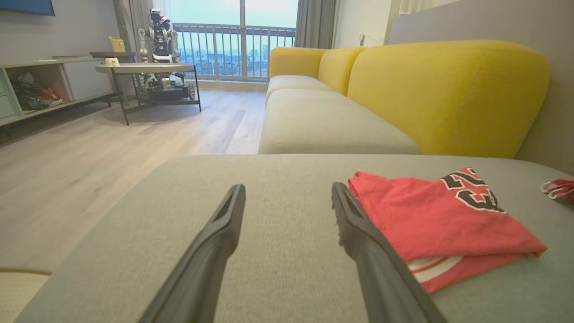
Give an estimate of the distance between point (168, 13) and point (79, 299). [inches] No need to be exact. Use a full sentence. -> The distance separating point (168, 13) and point (79, 299) is roughly 168 inches.
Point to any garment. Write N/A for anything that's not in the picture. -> (430, 219)
